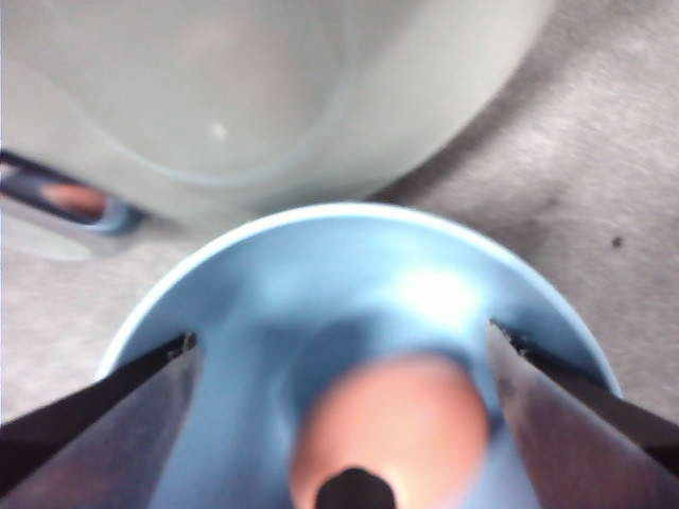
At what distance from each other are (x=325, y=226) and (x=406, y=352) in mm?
54

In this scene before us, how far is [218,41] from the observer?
0.514 ft

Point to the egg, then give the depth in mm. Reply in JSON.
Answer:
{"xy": [393, 424], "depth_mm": 119}

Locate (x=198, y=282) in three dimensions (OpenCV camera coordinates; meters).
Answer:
(-0.036, 0.007, 0.115)

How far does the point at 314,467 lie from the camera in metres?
0.122

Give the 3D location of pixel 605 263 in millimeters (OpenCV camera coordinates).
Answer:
(84, 3, 157)

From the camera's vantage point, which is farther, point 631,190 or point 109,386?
point 631,190

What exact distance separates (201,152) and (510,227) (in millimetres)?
107

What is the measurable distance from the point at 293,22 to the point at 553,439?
0.140 metres

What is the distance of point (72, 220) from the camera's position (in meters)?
0.090

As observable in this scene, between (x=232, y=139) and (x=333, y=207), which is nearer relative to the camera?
(x=333, y=207)

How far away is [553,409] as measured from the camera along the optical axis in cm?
10.2

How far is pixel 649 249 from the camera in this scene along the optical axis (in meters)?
0.156

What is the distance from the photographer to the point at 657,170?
15.9cm

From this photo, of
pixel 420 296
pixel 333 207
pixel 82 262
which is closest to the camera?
pixel 333 207

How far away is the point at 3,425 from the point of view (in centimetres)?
8.1

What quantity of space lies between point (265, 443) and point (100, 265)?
9.2 centimetres

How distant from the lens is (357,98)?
0.507 ft
